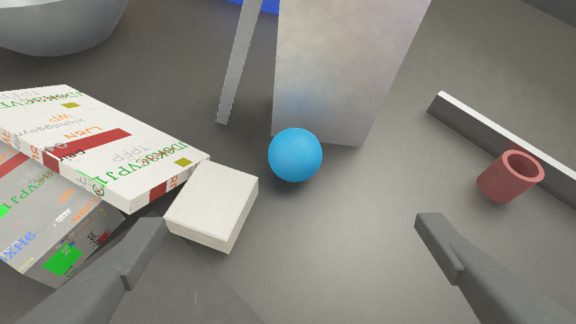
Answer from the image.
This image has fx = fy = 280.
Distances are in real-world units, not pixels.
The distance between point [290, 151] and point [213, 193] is 2.4 inches.
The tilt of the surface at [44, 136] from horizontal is 26 degrees.
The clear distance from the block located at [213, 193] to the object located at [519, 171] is 7.6 inches.
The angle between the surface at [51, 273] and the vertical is 0 degrees.
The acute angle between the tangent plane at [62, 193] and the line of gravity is 90 degrees.
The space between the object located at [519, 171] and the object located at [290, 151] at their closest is 5.6 inches.
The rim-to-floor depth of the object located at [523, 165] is 1.2 inches.
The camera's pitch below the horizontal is 53 degrees.
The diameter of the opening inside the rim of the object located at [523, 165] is 0.9 inches.
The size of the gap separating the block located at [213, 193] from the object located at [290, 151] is 0.6 inches.
